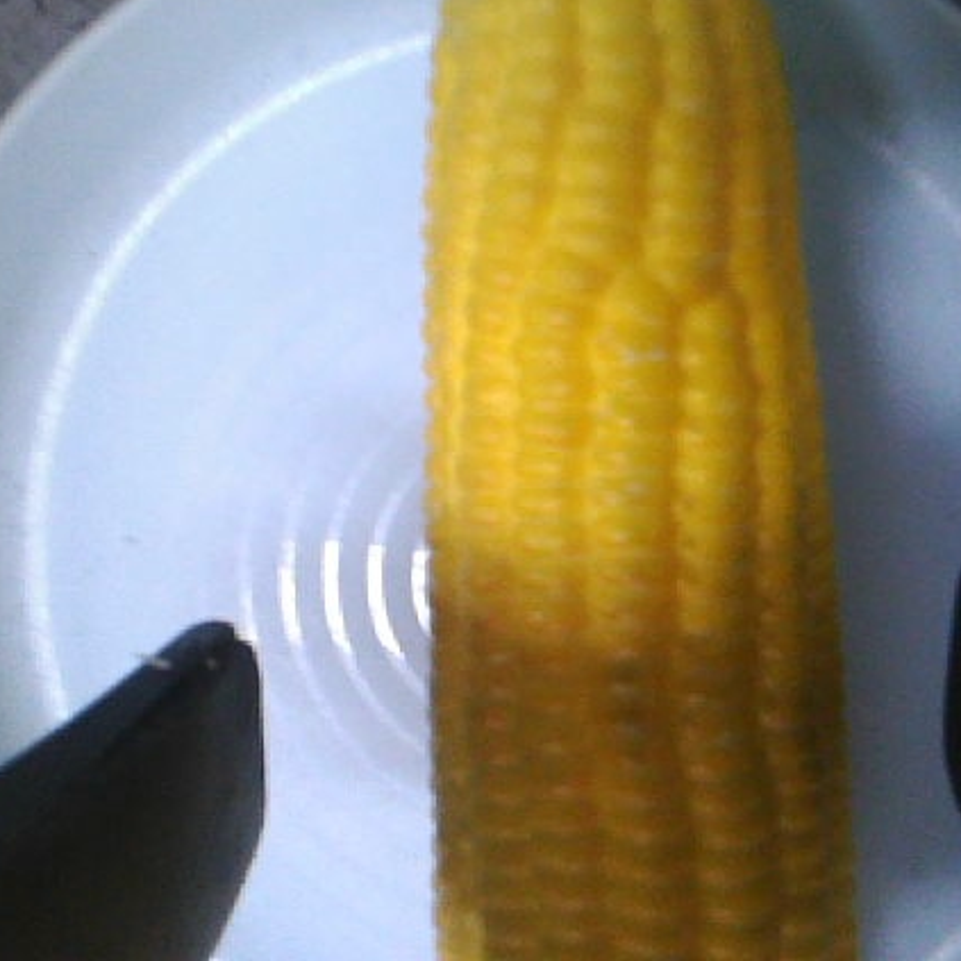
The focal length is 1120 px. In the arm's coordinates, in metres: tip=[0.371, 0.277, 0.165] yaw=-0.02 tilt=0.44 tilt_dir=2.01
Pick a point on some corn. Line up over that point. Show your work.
Corn: pixel (646, 800)
Going straight down, the gripper lands at: (618, 696)
Offset right in the image ≈ 0.004 m
Offset up in the image ≈ -0.008 m
Image right, in the arm's axes = (cos(yaw), sin(yaw)) = (cos(-0.02), sin(-0.02)) = (1.000, -0.020)
Image up, in the arm's axes = (-sin(yaw), cos(yaw)) = (0.020, 1.000)
Move = offset right * image right + offset up * image up = 0.004 * (1.000, -0.020) + (-0.008) * (0.020, 1.000) = (0.004, -0.008) m
Goal = tip + move = (0.371, 0.277) + (0.004, -0.008) = (0.375, 0.269) m
Length of the move = sqrt(0.004^2 + (-0.008)^2) = 0.009 m
Lined up before the move (within 0.02 m)? 0.009 < 0.02, so yes
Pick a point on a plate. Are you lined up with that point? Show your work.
Plate: pixel (151, 394)
Going straight down, the gripper lands at: (618, 696)
Offset right in the image ≈ -0.080 m
Offset up in the image ≈ 0.034 m
Image right, in the arm's axes = (cos(yaw), sin(yaw)) = (cos(-0.02), sin(-0.02)) = (1.000, -0.020)
Image up, in the arm's axes = (-sin(yaw), cos(yaw)) = (0.020, 1.000)
Move = offset right * image right + offset up * image up = -0.080 * (1.000, -0.020) + 0.034 * (0.020, 1.000) = (-0.079, 0.036) m
Goal = tip + move = (0.371, 0.277) + (-0.079, 0.036) = (0.292, 0.313) m
Length of the move = sqrt((-0.079)^2 + 0.036^2) = 0.087 m
Lined up (within 0.02 m)? 0.087 >= 0.02, so no
